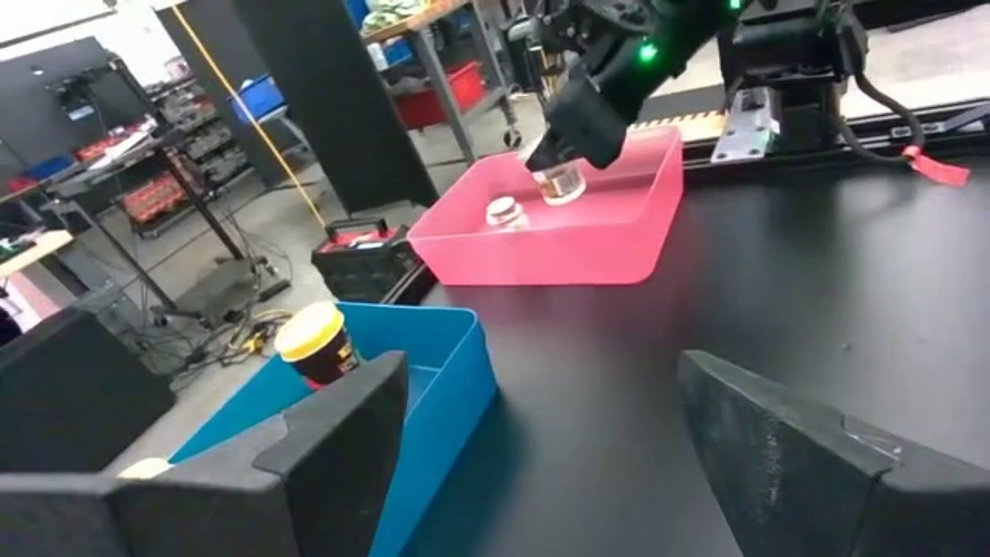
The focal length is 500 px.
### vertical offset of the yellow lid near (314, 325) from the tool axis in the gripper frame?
9.0cm down

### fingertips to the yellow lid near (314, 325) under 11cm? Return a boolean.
false

